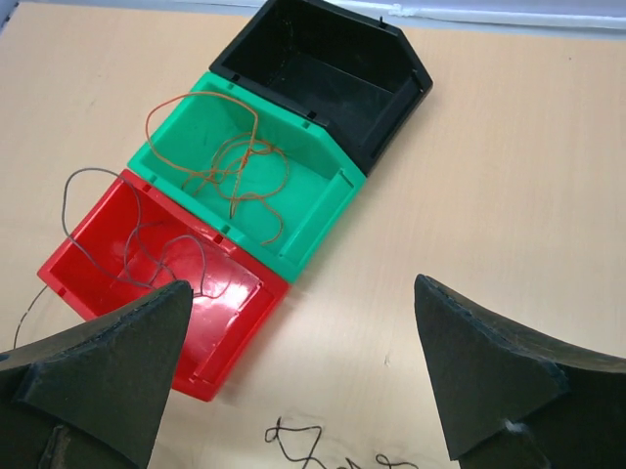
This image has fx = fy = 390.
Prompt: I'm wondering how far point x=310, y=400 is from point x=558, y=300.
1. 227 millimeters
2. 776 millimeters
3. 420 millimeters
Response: 1.

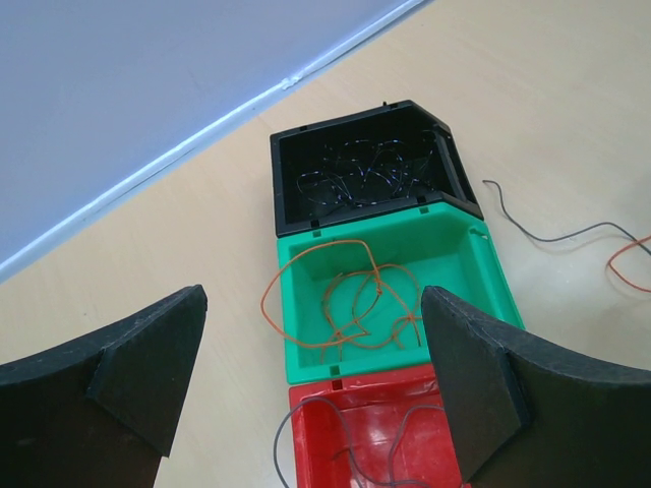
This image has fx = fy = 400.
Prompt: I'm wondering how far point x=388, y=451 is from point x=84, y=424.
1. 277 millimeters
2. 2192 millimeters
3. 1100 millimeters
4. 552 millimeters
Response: 1.

